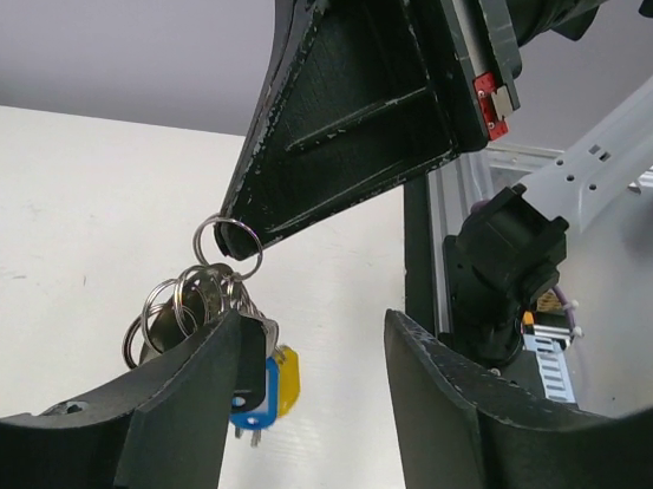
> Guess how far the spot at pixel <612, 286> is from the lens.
approx. 0.549 meters
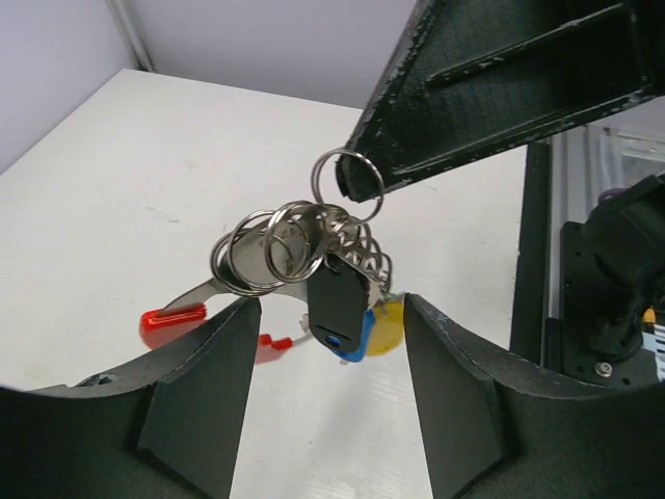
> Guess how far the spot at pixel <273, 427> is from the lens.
approx. 0.363 meters
